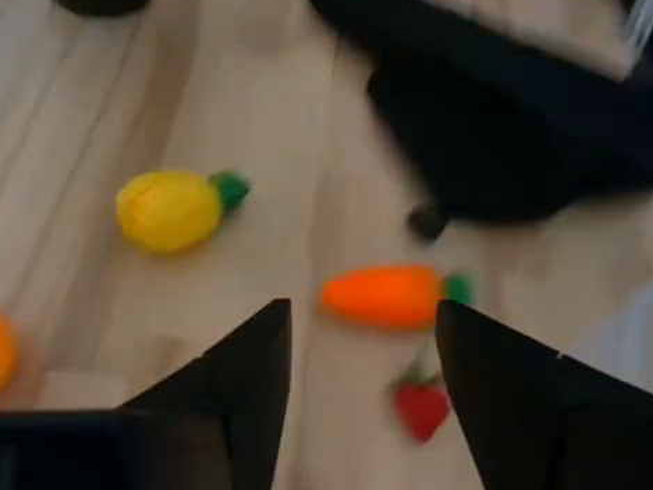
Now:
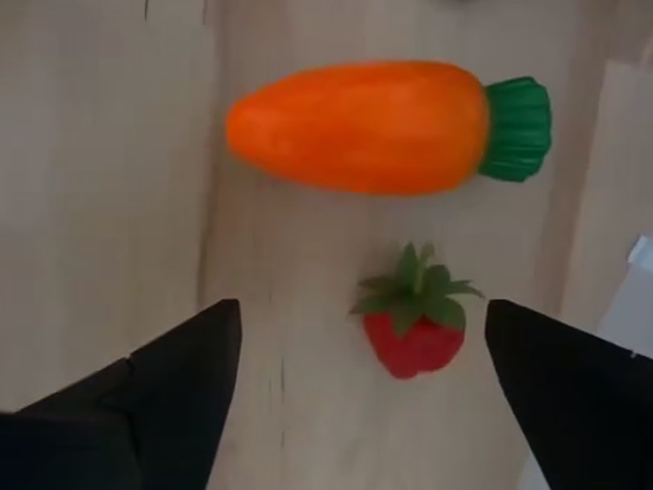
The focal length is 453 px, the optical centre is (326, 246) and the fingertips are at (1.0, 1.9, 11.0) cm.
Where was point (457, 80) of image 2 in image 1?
[428, 273]
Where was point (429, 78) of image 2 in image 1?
[416, 272]
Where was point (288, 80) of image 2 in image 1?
[353, 272]
